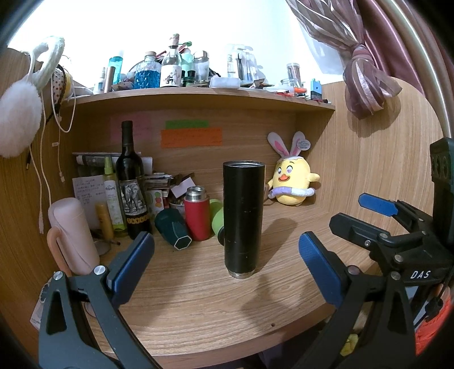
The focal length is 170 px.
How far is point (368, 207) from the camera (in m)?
0.171
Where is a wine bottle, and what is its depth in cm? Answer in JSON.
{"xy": [130, 167], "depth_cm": 35.2}
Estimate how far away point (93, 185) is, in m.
0.353
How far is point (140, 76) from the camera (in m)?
0.305
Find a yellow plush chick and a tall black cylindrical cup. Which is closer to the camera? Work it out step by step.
Yellow plush chick: at (292, 177), depth ~ 56.6 cm
Tall black cylindrical cup: at (243, 176), depth ~ 23.3 cm
Comparison: 23.3 < 56.6
Closer to the camera: tall black cylindrical cup
